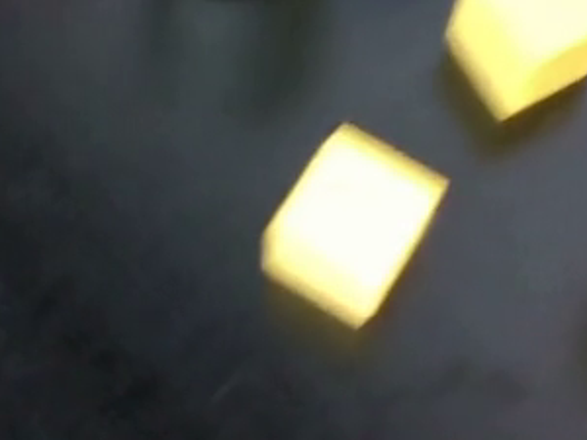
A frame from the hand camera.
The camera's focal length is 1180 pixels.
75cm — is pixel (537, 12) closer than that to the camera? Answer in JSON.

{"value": true}

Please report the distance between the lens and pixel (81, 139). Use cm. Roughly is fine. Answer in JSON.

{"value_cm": 38}

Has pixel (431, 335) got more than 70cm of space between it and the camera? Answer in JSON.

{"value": false}

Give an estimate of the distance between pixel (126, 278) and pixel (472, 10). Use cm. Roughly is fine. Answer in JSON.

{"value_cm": 14}

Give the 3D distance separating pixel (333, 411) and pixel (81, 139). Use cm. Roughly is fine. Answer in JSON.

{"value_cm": 12}

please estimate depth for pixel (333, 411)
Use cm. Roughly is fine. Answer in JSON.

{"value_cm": 35}

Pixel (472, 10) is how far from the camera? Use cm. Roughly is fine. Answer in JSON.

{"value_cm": 37}

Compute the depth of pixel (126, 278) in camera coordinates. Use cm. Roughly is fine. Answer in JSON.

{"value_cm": 36}

